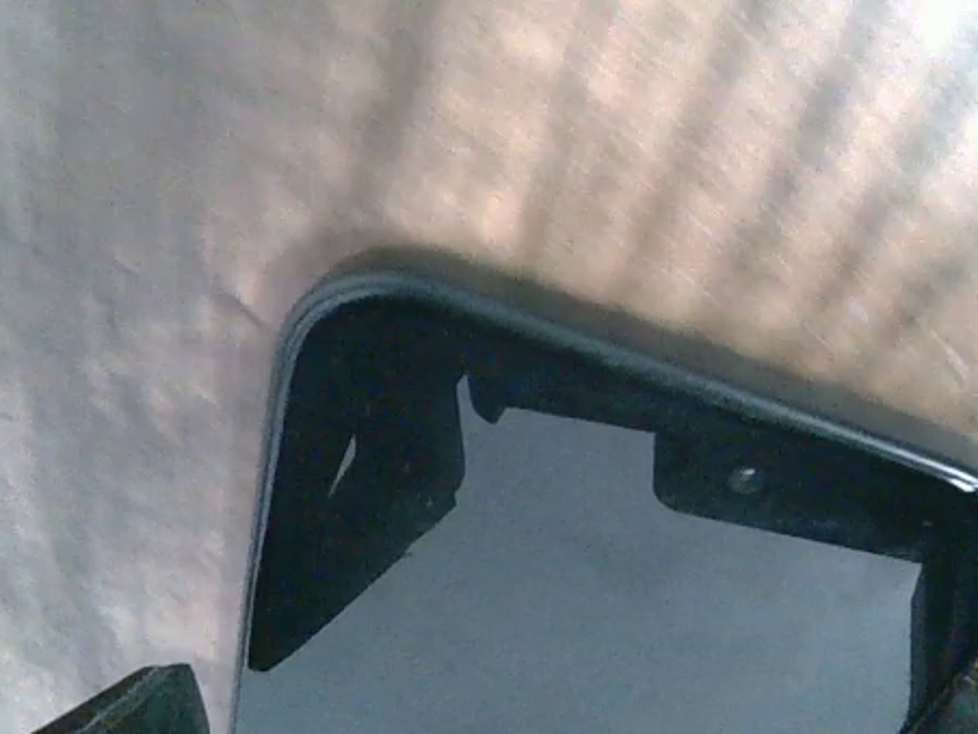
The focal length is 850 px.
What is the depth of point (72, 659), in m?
0.118
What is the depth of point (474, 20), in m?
0.068
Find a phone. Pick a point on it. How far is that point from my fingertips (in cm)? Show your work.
Where the fingertips would meet: pixel (552, 714), depth ≈ 9.5 cm
Phone: pixel (613, 594), depth ≈ 9.0 cm
Forward = object depth - fingertip depth = 9.0 - 9.5 = -0.5 cm
Right of the fingertips ≈ 0.6 cm
Down from the fingertips ≈ -1.5 cm
Total distance = √(forward² + right² + down²) = √((-0.5)² + 0.6² + (-1.5)²) = 1.7 cm
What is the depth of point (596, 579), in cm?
8.9
